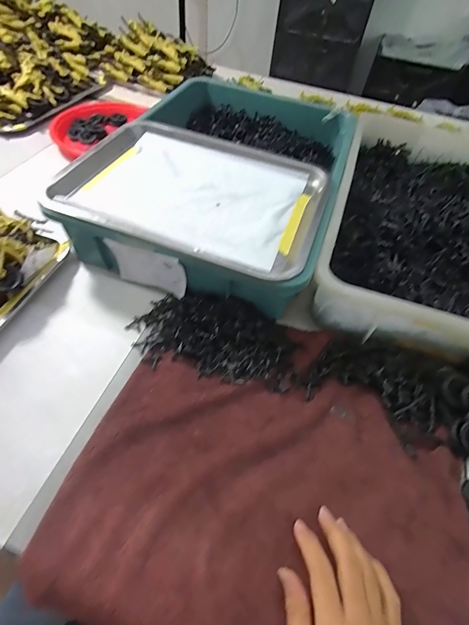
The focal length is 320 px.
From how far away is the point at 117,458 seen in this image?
0.318 m

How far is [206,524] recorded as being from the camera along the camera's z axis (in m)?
0.291

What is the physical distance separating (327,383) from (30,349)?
364 millimetres

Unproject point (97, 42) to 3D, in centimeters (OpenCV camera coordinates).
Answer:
(-38.2, -75.3, 88.7)

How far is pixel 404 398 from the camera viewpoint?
36.5cm

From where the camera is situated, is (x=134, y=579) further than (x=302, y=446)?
No

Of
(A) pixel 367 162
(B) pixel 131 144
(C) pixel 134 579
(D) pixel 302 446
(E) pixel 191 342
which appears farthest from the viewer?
(A) pixel 367 162

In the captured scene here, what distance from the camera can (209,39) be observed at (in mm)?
1790

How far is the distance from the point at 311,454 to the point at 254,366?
0.112m

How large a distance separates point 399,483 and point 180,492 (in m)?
0.218

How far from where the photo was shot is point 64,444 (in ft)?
1.086

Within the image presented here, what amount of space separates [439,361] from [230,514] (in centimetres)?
29.9

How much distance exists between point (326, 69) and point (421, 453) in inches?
76.31

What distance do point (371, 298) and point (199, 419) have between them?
236 millimetres

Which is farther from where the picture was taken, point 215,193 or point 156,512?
point 215,193

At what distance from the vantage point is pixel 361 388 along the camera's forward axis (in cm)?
37.9

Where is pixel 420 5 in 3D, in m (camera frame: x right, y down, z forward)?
(0.989, -1.634, 1.689)

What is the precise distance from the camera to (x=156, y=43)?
2.586 feet

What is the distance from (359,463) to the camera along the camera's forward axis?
0.331 m

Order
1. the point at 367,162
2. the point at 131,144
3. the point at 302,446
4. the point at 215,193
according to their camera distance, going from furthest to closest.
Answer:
the point at 367,162 → the point at 131,144 → the point at 215,193 → the point at 302,446

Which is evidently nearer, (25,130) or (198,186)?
(198,186)

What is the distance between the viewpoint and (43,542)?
0.277 m

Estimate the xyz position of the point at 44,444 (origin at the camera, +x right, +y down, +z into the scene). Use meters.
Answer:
(-0.197, 0.138, 0.330)
